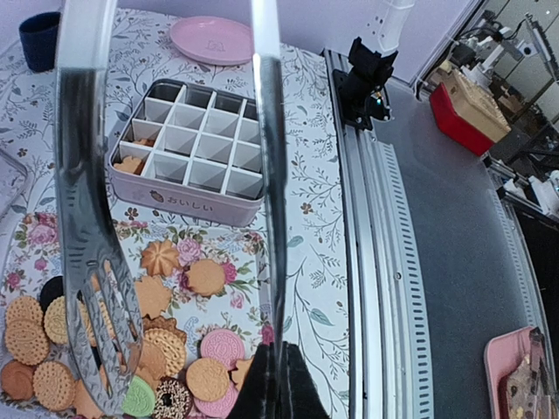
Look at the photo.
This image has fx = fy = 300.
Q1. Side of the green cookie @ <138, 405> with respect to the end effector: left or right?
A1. left

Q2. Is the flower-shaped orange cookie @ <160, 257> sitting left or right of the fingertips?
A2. left

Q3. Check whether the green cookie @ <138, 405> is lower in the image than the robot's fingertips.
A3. yes

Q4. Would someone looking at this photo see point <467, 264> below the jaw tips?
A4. no

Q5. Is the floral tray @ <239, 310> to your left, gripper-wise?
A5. yes

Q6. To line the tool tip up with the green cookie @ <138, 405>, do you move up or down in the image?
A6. down

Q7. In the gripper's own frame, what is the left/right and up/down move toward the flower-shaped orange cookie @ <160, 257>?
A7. left: 12.2 cm and down: 8.7 cm

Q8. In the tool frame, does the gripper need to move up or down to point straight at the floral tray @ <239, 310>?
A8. down

